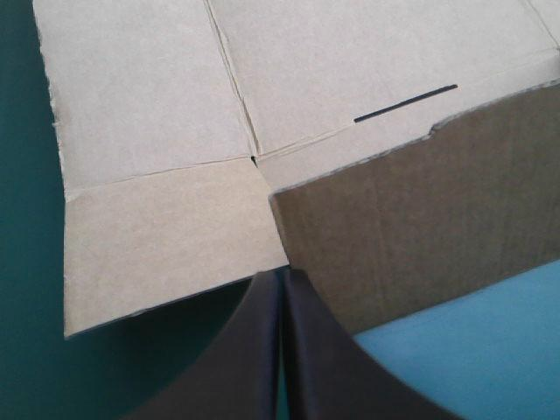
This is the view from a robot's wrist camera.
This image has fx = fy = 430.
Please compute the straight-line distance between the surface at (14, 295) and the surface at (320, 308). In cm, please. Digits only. 18.9
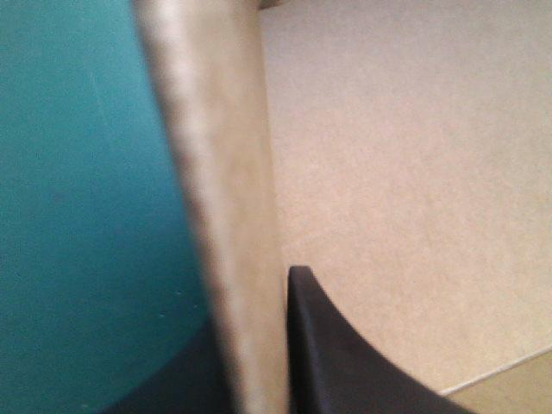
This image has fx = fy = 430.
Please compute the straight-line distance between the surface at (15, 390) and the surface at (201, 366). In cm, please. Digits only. 18.8
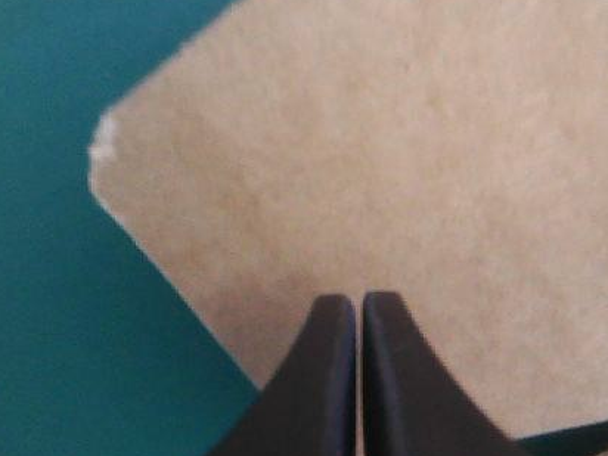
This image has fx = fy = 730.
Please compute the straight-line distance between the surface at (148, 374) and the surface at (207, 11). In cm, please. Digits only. 11.3
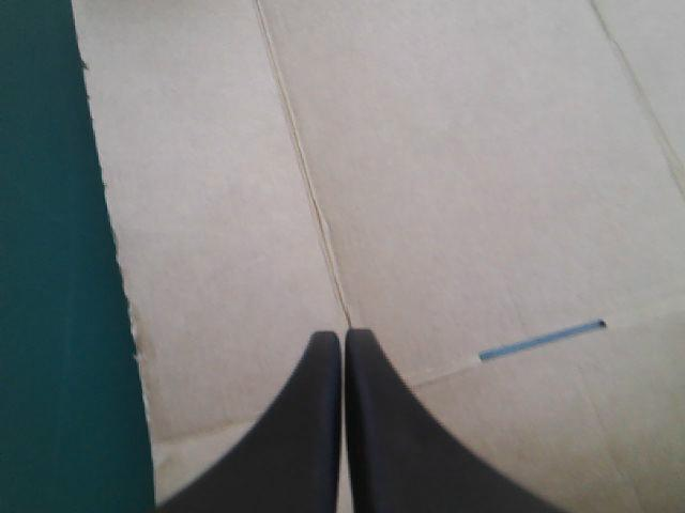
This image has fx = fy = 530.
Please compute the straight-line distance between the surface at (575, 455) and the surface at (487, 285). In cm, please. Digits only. 8.2
